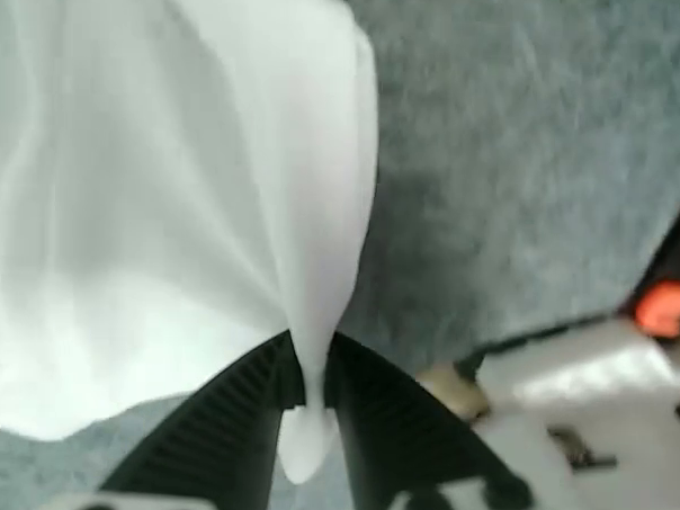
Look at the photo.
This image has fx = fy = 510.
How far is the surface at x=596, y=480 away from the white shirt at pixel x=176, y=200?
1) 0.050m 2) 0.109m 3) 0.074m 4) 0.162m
4) 0.162m
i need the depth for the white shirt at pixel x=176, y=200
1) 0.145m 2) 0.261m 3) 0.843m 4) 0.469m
1) 0.145m
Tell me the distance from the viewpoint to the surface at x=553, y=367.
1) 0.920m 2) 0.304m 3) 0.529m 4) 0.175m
4) 0.175m
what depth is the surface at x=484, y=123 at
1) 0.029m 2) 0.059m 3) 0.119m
3) 0.119m
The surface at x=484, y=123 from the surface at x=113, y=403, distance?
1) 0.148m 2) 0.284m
1) 0.148m
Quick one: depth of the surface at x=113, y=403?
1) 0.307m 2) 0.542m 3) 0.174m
3) 0.174m
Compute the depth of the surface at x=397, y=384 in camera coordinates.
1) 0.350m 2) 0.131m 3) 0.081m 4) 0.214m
2) 0.131m
